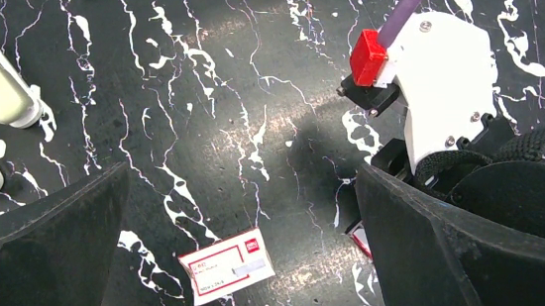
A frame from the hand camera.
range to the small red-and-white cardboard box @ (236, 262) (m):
0.30
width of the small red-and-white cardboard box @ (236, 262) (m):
0.04
